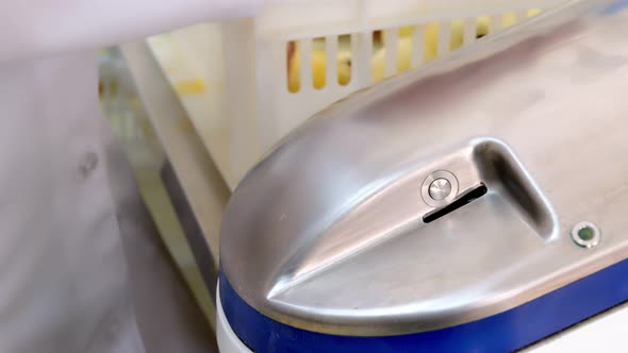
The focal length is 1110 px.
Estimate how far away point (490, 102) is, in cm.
62.5
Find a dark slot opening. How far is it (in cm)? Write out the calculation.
Pixel: (457, 203)
Edges: (424, 221), (486, 188)
Apparent span = √((486 − 424)² + (221 − 188)²) = 70 px
True span ≈ 3.9 cm
Depth = focal length × true span / apparent span = 1110 × 3.9 / 70 = 61.8 cm
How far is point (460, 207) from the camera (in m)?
0.607
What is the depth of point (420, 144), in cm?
61.2
